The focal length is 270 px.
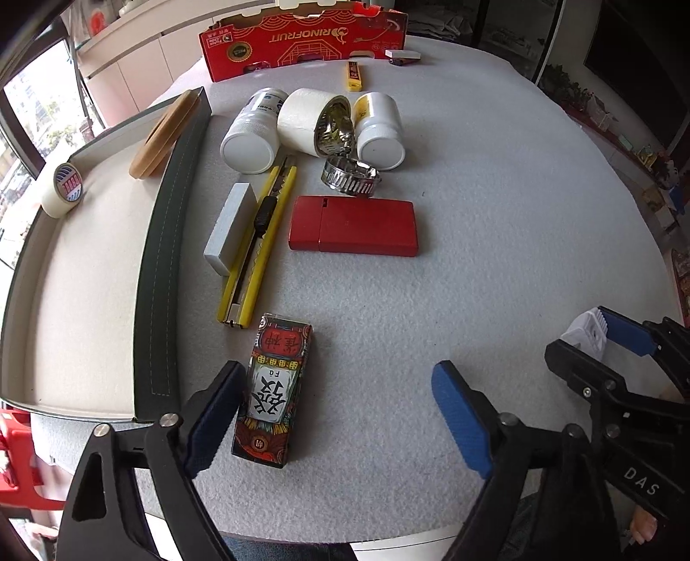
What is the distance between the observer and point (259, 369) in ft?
0.348

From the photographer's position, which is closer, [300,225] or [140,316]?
[140,316]

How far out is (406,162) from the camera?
0.171 meters

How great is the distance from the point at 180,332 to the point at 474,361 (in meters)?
0.152

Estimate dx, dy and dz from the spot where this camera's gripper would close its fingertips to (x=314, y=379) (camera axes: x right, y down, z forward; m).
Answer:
(-0.011, 0.003, -0.016)

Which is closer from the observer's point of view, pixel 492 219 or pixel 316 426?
pixel 316 426

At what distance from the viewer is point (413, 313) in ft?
0.418

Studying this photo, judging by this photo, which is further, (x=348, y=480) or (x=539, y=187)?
(x=539, y=187)

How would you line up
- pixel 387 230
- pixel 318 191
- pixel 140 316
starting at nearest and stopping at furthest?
1. pixel 140 316
2. pixel 387 230
3. pixel 318 191

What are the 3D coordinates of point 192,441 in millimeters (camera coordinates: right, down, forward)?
(-43, 43, 60)

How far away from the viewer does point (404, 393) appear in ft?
0.368

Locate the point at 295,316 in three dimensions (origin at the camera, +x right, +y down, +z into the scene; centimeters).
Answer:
(-2.1, 1.0, 12.6)

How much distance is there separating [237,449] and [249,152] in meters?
0.167

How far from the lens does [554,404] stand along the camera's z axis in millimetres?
105

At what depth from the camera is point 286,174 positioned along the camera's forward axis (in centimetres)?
15.7

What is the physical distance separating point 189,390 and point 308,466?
6.8cm

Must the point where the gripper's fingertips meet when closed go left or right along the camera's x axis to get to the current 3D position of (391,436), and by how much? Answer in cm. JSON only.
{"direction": "right", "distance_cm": 2.4}

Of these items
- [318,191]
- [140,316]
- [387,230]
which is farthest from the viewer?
[318,191]

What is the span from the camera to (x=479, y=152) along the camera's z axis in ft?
0.598

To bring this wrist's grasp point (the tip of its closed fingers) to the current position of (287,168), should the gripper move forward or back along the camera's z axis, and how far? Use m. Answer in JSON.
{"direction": "forward", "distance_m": 0.030}

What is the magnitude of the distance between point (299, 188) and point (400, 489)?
6.96 inches

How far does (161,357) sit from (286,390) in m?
0.061

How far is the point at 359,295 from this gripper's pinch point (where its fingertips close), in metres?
0.036

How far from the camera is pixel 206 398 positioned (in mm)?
78

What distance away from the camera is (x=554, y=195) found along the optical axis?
169mm

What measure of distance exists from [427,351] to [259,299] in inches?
3.40

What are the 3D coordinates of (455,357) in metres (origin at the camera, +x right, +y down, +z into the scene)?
(0.057, 0.030, 0.118)
